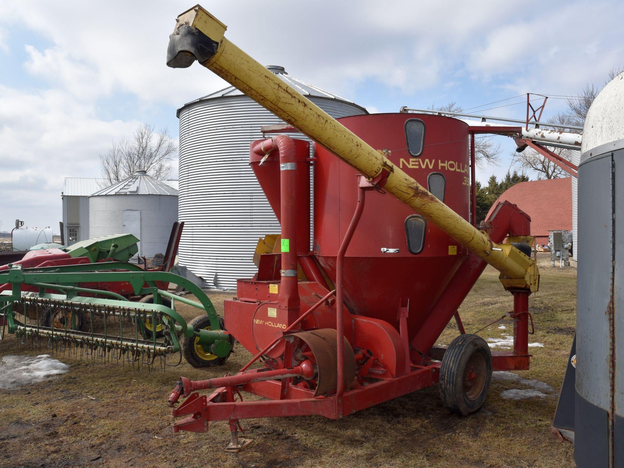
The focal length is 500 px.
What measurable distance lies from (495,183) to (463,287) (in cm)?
3566

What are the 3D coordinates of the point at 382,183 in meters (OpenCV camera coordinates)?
(0.52, -0.38, 3.73)

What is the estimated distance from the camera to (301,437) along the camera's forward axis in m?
4.37

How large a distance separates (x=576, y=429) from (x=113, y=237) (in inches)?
363

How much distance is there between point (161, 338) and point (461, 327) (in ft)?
18.0

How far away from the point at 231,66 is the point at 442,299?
3.44 metres

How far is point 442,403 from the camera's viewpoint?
17.5ft

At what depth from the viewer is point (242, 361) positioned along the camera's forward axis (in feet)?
23.0

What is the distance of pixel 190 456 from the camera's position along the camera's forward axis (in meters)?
4.00

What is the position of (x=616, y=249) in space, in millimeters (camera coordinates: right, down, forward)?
(1751, 86, 2905)

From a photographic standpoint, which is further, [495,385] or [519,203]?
[519,203]

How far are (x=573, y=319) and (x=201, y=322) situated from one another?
6980 millimetres

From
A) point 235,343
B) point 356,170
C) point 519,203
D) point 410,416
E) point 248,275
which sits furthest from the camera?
point 519,203

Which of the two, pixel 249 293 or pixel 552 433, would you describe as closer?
pixel 552 433

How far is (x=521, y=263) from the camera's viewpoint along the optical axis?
5359mm

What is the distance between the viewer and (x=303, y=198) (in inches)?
196

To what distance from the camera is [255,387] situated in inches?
168

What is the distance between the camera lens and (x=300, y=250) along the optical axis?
5.05 m

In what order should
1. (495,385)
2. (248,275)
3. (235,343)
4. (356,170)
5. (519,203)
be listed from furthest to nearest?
(519,203)
(248,275)
(235,343)
(495,385)
(356,170)

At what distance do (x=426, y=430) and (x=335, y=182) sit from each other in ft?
7.92

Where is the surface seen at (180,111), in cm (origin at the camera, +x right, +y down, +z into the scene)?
(-445, -414, 1702)

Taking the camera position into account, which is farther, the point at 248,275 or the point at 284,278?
the point at 248,275

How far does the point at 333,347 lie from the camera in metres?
4.00
